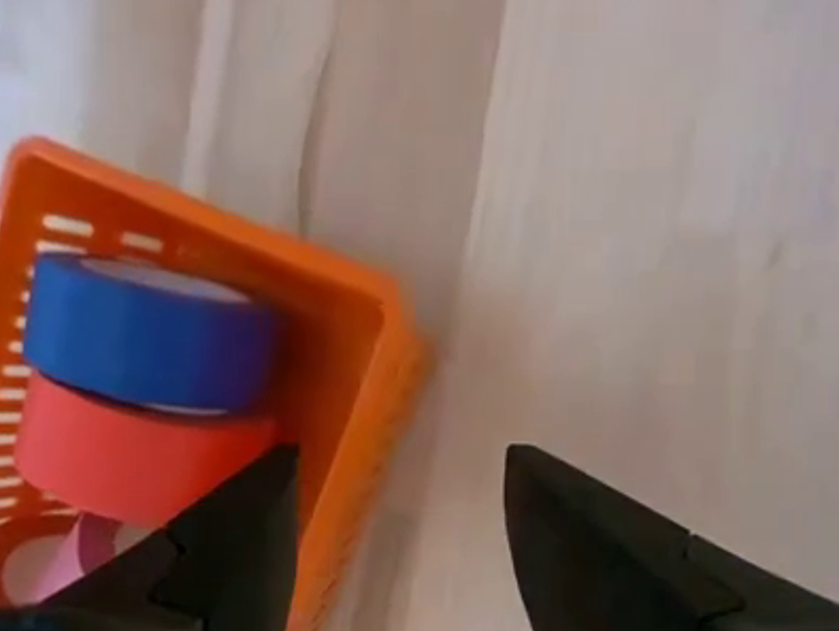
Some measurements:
(1) State whether the roll @ 147,335 appears left or right of the gripper. Format: JSON
Solution: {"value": "left"}
(2) State whether the orange basket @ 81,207 appears left or right of the gripper. Format: JSON
Solution: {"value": "left"}
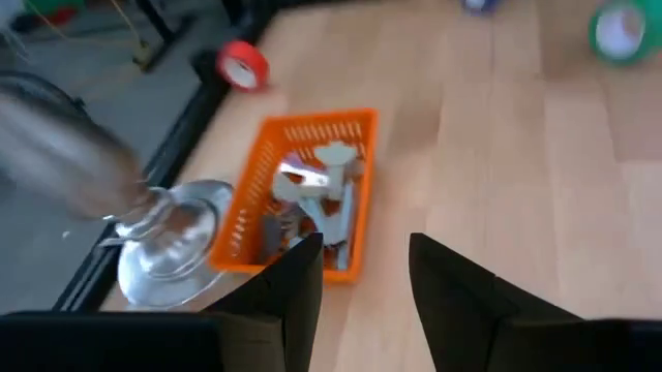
(3) State whether the green tape roll appears left or right of the gripper. Format: JSON
Solution: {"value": "right"}
(4) State whether the orange basket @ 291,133 appears left or right of the gripper. Format: JSON
Solution: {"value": "left"}
